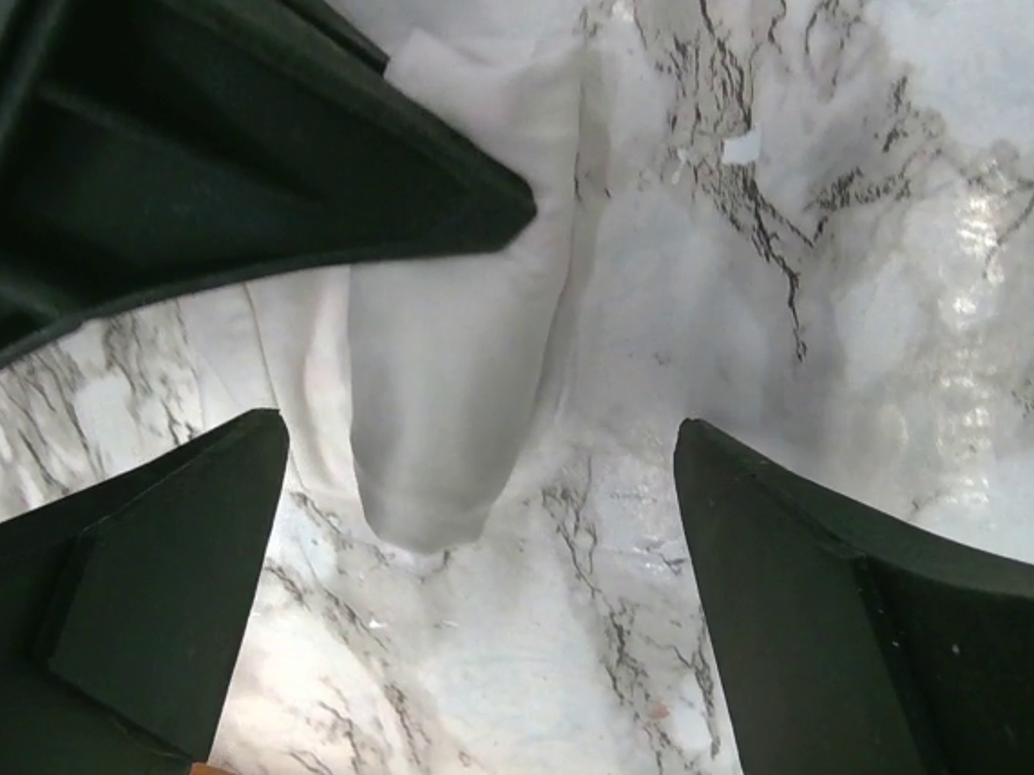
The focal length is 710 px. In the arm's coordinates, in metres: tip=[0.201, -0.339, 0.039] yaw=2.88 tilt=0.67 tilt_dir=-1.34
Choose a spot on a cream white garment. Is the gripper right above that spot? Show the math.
Cream white garment: at (446, 332)
Spot straight below the gripper: (470, 438)
Gap right in the picture ≈ -0.004 m
Gap up in the picture ≈ 0.023 m
Picture right, in the arm's axes = (cos(yaw), sin(yaw)) = (cos(2.88), sin(2.88)) = (-0.966, 0.259)
Picture up, in the arm's axes = (-sin(yaw), cos(yaw)) = (-0.259, -0.966)
Move = gap right * picture right + gap up * picture up = -0.004 * (-0.966, 0.259) + 0.023 * (-0.259, -0.966) = (-0.002, -0.023) m
New position = tip + move = (0.201, -0.339) + (-0.002, -0.023) = (0.199, -0.362) m
Length of the move = sqrt((-0.002)^2 + (-0.023)^2) = 0.023 m
Lined up (within 0.02 m)? 0.023 >= 0.02, so no
